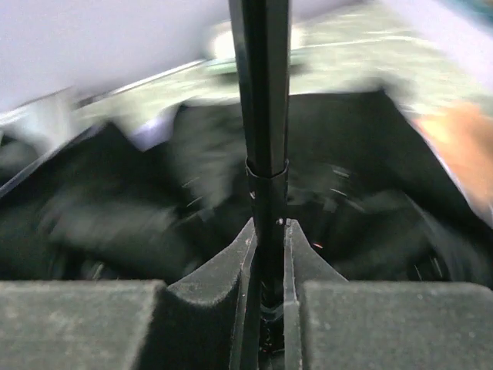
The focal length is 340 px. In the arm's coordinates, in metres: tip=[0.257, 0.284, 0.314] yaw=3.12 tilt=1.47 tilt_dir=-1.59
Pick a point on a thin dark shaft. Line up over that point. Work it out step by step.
Thin dark shaft: at (264, 146)
Spot straight below the gripper: (300, 340)
Error right in the image ≈ 0.005 m (as if seen from straight overhead; perspective puts the point's pixel left of the landing spot)
Error up in the image ≈ -0.020 m (as if seen from straight overhead; perspective puts the point's pixel above the landing spot)
Image right, in the arm's axes = (cos(yaw), sin(yaw)) = (cos(3.12), sin(3.12)) = (-1.000, 0.022)
Image up, in the arm's axes = (-sin(yaw), cos(yaw)) = (-0.022, -1.000)
Move = error right × image right + error up × image up = 0.005 × (-1.000, 0.022) + (-0.020) × (-0.022, -1.000) = (-0.005, 0.020) m
Goal = tip + move = (0.257, 0.284) + (-0.005, 0.020) = (0.252, 0.304) m
Distance to move = √((-0.005)² + 0.020²) = 0.021 m
Already lined up (within 0.02 m)? 0.021 ≥ 0.02, so no
